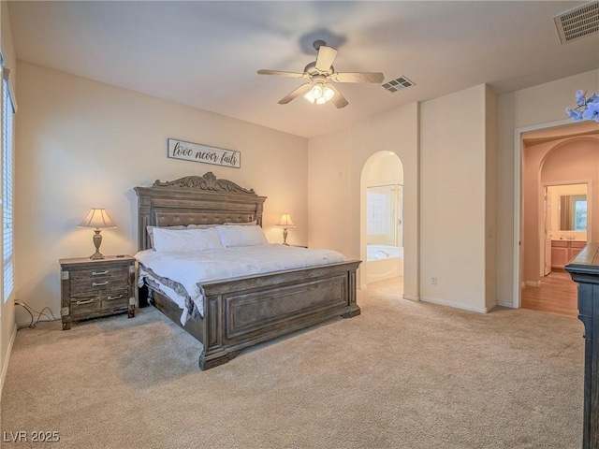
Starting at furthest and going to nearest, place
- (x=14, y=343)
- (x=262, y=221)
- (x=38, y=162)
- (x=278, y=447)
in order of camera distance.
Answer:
(x=262, y=221)
(x=38, y=162)
(x=14, y=343)
(x=278, y=447)

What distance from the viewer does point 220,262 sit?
2830mm

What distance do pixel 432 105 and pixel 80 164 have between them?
16.0 ft

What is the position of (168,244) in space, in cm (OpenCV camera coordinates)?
(-171, 26, 383)

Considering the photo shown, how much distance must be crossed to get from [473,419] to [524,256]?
5.11m

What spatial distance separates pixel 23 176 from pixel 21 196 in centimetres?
24

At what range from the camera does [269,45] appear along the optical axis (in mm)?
2955

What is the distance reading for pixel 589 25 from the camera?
2.68m

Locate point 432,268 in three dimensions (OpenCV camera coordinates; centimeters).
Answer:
(198, 66, 436)

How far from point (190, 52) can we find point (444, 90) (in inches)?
129

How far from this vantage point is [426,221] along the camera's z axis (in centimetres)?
443

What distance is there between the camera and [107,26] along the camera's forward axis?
8.89 feet

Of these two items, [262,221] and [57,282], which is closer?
[57,282]

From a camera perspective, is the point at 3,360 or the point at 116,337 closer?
the point at 3,360

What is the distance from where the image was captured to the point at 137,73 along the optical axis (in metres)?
3.59

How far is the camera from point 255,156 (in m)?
5.53

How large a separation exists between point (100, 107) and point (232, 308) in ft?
10.8

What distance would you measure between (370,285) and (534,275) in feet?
10.2

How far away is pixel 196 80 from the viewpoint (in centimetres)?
376

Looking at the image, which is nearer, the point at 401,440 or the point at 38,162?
the point at 401,440

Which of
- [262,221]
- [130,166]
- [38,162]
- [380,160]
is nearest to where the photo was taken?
[38,162]

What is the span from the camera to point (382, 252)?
7062 millimetres

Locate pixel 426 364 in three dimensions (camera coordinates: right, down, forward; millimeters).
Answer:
(1061, 1170, 2455)
